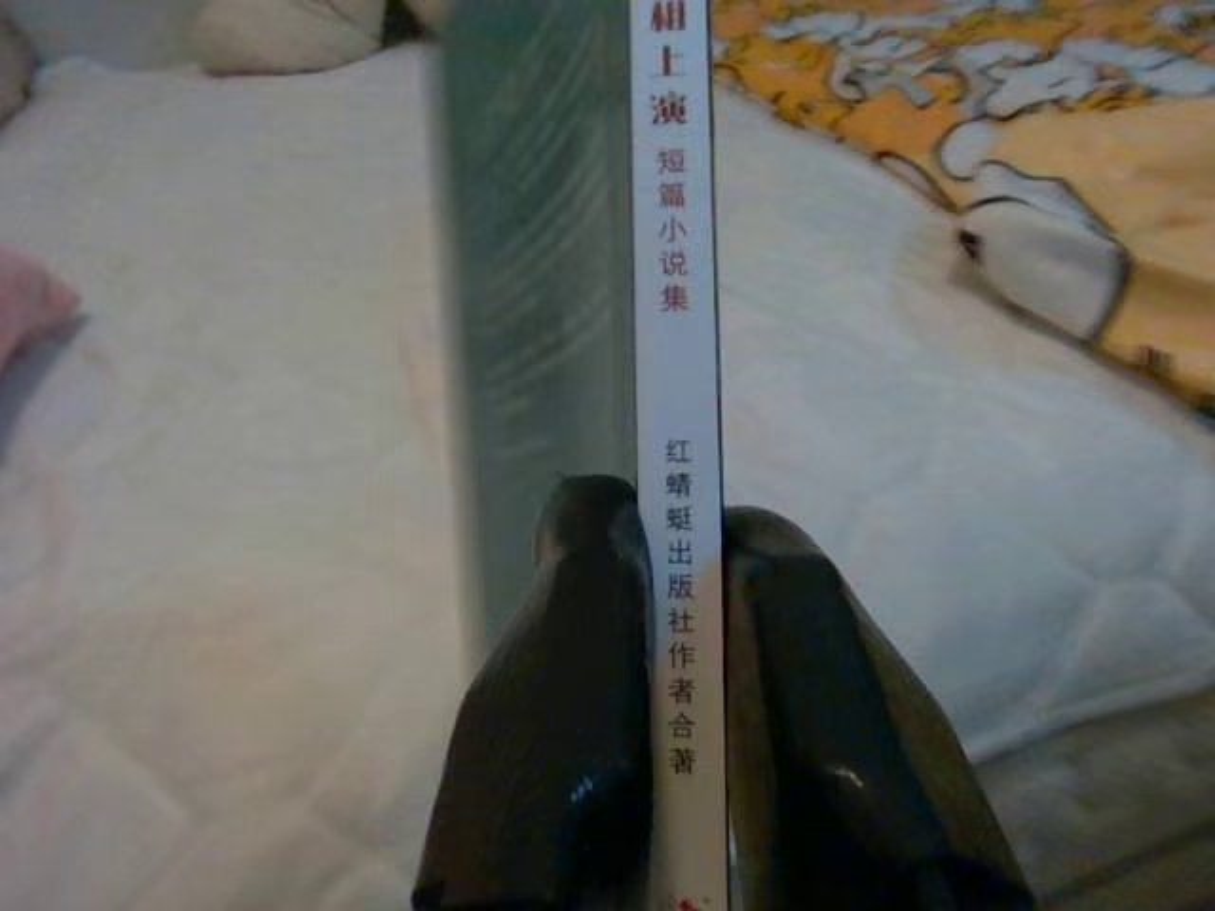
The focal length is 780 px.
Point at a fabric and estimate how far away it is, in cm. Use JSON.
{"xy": [242, 37], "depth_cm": 93.8}
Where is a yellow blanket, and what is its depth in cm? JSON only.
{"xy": [997, 93], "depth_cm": 73.9}
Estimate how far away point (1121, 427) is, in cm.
38.7
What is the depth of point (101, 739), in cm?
27.7
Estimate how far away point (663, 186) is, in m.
0.083
